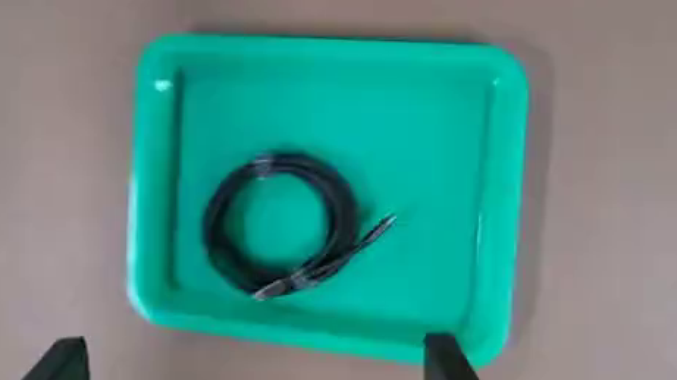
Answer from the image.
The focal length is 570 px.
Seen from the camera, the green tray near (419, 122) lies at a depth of 19.2 inches.
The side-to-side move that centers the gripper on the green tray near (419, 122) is 4.6 inches right.
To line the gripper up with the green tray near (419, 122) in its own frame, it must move 1.2 inches up.
